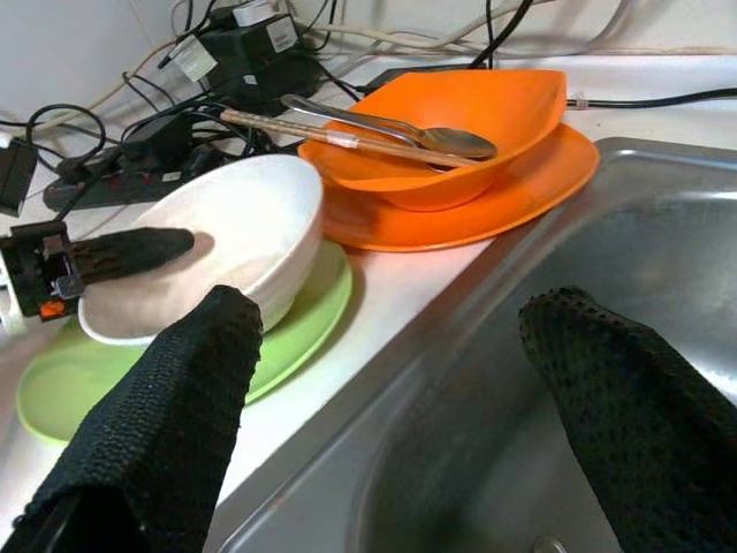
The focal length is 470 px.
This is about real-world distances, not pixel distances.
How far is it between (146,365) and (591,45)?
1.504 feet

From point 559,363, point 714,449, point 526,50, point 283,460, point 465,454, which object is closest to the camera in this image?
point 714,449

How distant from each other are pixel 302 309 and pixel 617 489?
240 millimetres

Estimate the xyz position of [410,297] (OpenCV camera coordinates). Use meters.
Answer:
(0.028, 0.016, 0.295)

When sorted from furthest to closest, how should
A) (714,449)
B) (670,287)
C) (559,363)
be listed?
1. (670,287)
2. (559,363)
3. (714,449)

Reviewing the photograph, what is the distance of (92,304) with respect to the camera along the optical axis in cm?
28.0

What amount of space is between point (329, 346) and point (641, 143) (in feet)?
0.903

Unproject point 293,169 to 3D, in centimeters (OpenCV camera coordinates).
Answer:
(-5.0, -7.1, 31.7)

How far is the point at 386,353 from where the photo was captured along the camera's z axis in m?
0.265

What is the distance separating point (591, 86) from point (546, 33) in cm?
6.7

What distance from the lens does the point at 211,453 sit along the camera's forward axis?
7.0 cm

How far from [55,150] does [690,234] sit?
0.760 metres

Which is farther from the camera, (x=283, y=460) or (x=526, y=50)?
(x=526, y=50)

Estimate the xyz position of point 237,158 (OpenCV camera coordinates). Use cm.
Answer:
(-14.6, -13.1, 52.6)

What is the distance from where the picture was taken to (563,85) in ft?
1.039

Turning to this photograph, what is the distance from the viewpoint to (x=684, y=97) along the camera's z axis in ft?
1.163

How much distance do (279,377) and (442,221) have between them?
158mm

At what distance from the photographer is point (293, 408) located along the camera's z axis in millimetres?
254

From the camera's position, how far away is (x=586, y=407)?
79 millimetres

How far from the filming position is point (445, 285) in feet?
0.968

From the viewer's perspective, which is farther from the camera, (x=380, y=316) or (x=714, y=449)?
(x=380, y=316)

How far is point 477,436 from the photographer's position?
28.2 centimetres

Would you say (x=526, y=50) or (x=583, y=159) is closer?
(x=583, y=159)
